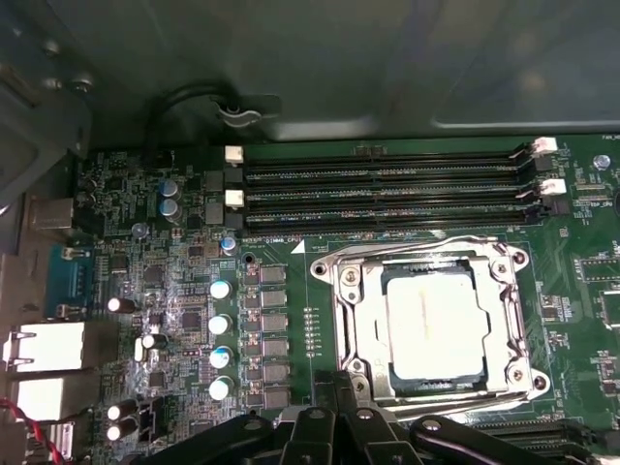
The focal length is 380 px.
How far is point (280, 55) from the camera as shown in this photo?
135 mm

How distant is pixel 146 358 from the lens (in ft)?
0.537

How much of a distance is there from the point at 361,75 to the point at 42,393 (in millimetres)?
165

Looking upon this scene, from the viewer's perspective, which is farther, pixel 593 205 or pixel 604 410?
pixel 593 205

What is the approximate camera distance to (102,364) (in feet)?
0.518

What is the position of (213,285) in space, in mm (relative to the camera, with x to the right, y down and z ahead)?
(-41, 21, 164)

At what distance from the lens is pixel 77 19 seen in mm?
110

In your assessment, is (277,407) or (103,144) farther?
(103,144)

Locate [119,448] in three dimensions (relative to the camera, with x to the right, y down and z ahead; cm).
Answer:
(-7.8, 8.6, 15.5)

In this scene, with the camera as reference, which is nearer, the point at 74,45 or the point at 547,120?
the point at 74,45

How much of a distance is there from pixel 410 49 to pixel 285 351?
12.5 cm

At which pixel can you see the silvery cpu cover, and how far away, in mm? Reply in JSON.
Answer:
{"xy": [426, 260], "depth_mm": 174}

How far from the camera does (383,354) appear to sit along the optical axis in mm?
162

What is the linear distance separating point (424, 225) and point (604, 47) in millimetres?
92

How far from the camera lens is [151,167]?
182 millimetres

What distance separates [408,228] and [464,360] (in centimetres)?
6.3

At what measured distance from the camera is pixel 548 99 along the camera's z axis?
167mm

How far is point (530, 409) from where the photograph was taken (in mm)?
165
